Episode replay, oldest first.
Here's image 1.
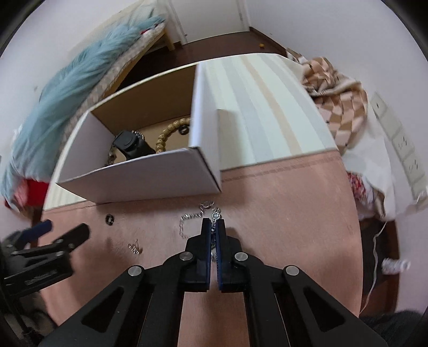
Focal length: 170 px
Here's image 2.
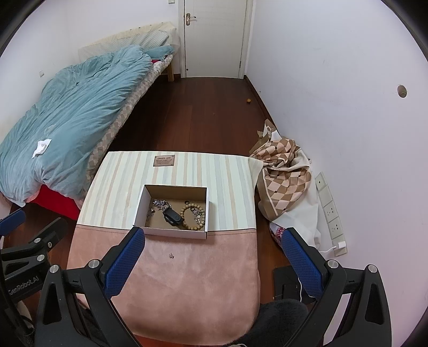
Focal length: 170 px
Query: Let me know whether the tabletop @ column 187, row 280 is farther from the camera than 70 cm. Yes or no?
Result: No
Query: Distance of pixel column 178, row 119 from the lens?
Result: ~145.3 cm
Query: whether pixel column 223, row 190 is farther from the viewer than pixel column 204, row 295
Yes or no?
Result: Yes
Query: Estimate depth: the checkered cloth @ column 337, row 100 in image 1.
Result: ~42.9 cm
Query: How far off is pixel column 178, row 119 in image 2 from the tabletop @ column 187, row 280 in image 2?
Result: ~140.2 cm
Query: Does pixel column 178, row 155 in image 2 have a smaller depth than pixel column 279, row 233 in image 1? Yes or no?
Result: No
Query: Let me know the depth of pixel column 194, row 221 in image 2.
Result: ~44.5 cm
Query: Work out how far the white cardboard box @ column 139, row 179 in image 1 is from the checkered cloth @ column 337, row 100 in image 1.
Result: ~67.5 cm
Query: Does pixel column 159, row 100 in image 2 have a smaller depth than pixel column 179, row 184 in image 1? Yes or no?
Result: No
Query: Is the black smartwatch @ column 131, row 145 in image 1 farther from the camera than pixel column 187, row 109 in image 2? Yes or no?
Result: No
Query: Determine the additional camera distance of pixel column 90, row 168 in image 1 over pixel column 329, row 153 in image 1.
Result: ~4.2 cm
